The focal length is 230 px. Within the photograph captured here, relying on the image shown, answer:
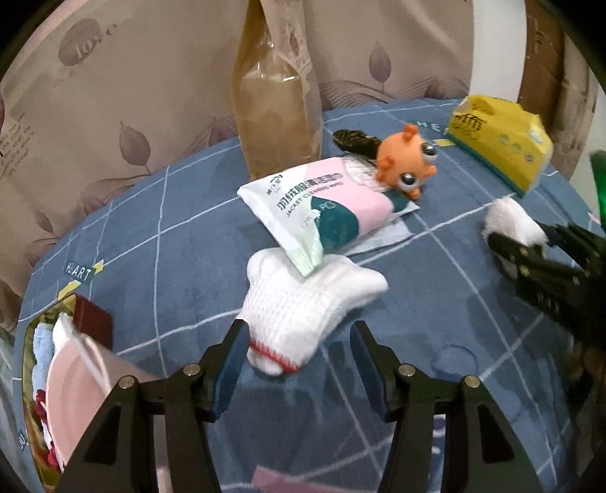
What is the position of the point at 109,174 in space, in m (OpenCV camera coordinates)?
(-0.326, -0.148, 0.278)

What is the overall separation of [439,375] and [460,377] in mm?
18

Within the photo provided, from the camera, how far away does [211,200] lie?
0.797ft

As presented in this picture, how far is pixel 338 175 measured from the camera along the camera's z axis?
165 millimetres

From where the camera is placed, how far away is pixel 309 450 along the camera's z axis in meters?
0.106

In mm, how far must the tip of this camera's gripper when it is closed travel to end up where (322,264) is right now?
37

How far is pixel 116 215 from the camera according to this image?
0.271 meters

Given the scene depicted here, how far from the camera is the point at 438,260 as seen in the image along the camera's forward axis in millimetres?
164

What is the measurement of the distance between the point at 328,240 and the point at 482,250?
14.9 centimetres

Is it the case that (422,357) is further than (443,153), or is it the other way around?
(443,153)

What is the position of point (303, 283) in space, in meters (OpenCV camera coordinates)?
(0.002, 0.013, 0.133)

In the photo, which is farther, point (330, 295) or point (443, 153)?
point (443, 153)

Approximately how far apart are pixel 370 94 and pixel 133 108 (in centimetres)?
40.7

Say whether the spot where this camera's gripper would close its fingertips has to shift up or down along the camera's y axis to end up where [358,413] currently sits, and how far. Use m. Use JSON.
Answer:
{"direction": "down", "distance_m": 0.059}

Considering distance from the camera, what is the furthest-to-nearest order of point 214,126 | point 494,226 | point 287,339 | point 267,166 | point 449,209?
point 214,126 → point 267,166 → point 449,209 → point 494,226 → point 287,339

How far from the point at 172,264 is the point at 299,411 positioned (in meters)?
0.171

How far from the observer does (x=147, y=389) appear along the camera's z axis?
6.4cm

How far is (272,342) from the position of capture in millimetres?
109

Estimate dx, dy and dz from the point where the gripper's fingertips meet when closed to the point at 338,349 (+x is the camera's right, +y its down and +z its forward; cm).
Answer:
(2.6, 2.3, 1.1)

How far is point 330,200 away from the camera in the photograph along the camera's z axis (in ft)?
0.477

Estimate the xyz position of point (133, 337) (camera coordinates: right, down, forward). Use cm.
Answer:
(-15.0, 6.9, 16.3)

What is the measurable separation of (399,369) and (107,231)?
377 millimetres

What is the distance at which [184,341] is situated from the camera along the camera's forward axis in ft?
0.510

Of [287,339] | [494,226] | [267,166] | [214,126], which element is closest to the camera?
[287,339]

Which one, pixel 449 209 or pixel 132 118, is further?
pixel 132 118

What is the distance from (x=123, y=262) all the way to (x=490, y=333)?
36.3 cm

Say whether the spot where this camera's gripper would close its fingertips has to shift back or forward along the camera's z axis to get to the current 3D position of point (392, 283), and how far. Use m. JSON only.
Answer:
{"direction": "forward", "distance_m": 0.030}
